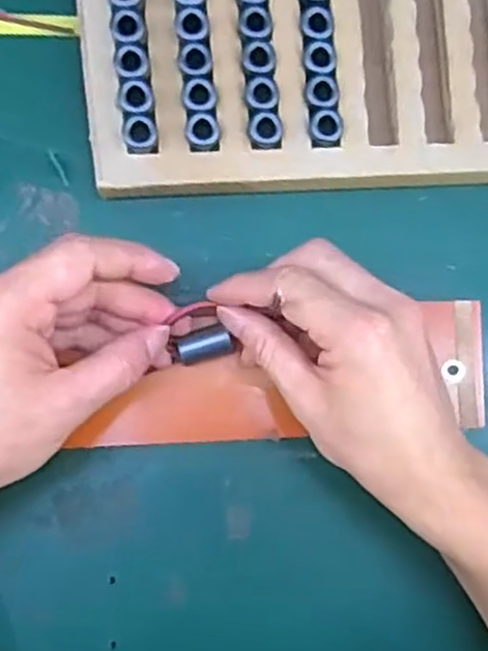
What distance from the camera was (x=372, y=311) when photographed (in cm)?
32.3

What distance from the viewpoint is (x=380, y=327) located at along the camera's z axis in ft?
1.042

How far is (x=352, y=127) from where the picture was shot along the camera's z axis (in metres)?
0.407

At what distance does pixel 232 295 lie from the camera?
14.52 inches

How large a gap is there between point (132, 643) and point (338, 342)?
0.208m

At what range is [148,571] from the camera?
40.7cm

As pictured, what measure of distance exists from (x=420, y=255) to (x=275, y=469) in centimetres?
14.5

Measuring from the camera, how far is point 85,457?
0.410 meters

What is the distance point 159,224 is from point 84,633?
22.2 centimetres

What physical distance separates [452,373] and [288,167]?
142mm

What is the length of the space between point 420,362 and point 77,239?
158 millimetres

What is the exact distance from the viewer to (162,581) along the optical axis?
1.334ft

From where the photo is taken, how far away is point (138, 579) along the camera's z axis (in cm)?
40.6

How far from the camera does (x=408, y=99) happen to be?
41.2 centimetres

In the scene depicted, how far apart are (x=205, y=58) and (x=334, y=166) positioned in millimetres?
83

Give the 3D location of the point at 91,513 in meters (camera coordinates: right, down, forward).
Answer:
(-0.081, 0.102, 0.407)

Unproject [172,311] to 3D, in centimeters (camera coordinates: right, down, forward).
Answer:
(-3.4, -0.6, 38.2)

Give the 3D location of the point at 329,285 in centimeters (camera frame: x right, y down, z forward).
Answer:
(3.9, -1.7, 33.8)
